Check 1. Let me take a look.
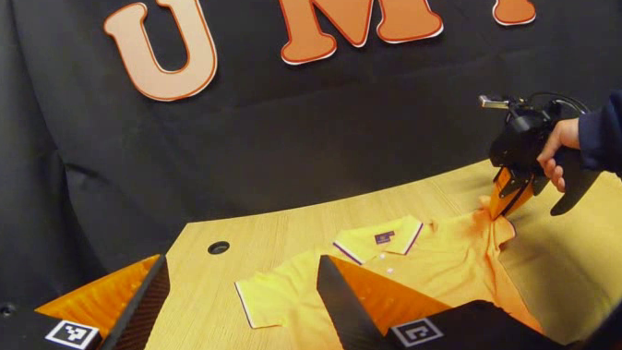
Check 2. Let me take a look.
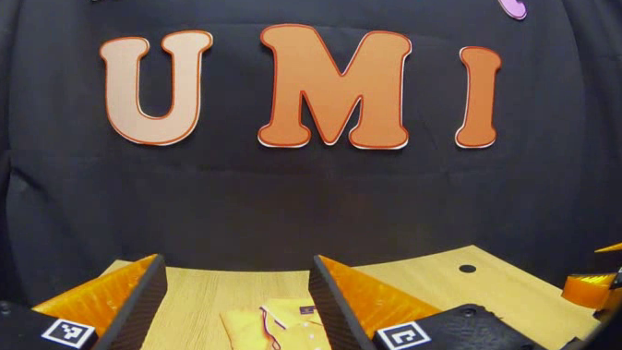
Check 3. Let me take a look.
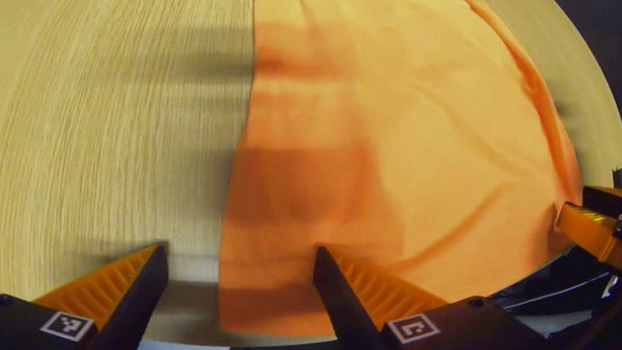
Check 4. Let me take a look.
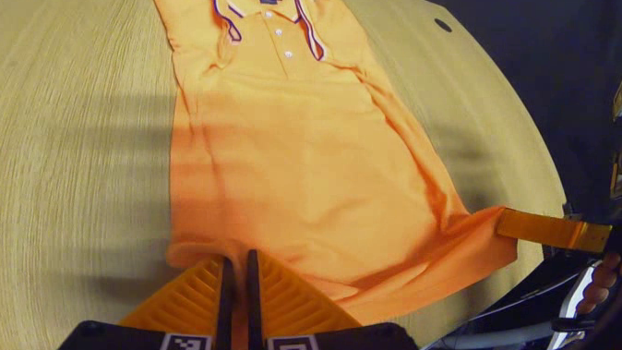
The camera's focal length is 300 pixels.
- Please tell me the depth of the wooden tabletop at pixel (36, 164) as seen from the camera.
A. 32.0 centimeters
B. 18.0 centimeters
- B. 18.0 centimeters
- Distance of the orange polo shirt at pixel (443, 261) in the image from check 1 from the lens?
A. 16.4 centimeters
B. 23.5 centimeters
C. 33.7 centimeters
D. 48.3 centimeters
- D. 48.3 centimeters
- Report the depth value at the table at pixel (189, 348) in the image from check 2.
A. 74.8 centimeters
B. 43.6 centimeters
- B. 43.6 centimeters
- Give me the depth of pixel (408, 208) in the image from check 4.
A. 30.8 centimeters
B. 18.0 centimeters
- A. 30.8 centimeters
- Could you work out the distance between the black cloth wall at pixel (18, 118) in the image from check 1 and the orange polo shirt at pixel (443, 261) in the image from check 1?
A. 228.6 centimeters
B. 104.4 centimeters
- B. 104.4 centimeters
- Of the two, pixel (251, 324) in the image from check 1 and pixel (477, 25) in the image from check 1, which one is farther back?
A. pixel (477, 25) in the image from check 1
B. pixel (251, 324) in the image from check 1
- A. pixel (477, 25) in the image from check 1
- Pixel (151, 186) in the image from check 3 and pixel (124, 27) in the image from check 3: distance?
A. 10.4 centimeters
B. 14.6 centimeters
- B. 14.6 centimeters
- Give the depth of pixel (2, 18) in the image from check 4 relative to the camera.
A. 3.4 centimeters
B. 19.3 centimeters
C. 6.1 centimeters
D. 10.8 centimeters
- B. 19.3 centimeters
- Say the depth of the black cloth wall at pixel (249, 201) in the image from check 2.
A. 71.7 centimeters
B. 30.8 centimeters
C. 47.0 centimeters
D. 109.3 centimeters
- A. 71.7 centimeters
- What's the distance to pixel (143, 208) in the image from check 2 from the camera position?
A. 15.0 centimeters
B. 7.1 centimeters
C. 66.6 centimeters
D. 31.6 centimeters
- C. 66.6 centimeters
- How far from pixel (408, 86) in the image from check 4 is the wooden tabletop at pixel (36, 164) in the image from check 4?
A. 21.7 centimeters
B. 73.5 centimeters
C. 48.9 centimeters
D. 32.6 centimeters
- C. 48.9 centimeters
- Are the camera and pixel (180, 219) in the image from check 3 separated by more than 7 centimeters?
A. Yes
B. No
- A. Yes
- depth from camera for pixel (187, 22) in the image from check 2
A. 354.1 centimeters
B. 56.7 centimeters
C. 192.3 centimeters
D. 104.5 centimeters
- B. 56.7 centimeters
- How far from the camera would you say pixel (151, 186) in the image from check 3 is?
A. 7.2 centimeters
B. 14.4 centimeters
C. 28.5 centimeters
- B. 14.4 centimeters
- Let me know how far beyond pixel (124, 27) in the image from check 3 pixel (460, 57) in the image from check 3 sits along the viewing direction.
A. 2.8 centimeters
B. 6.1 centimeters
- B. 6.1 centimeters
